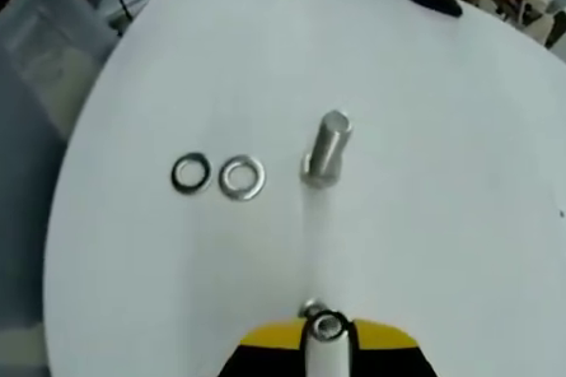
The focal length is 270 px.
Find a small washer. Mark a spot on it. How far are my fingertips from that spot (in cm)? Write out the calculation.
Where the fingertips would meet: pixel (328, 326), depth ≈ 12.5 cm
Small washer: pixel (239, 194), depth ≈ 19.1 cm
Ahead = object depth − fingertip depth = 19.1 − 12.5 = 6.6 cm
Right of the fingertips ≈ -6.3 cm
Down from the fingertips ≈ -6.8 cm
Straight-line distance = √(ahead² + right² + down²) = √(6.6² + (-6.3)² + (-6.8)²) = 11.4 cm
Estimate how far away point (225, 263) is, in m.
0.176
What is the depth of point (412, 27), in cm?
30.4
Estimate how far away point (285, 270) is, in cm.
18.1
